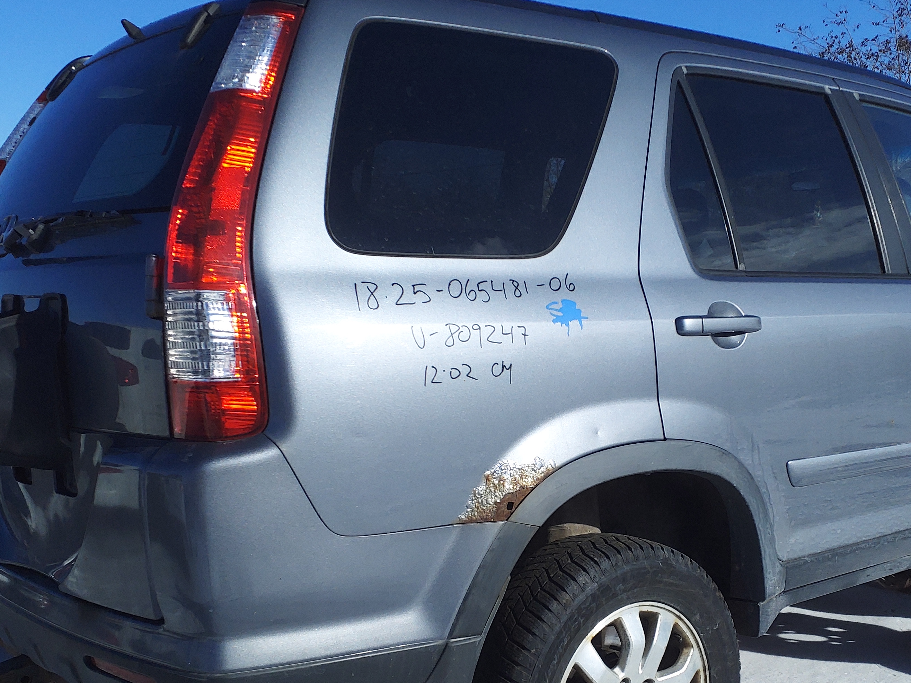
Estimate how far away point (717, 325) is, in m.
2.174
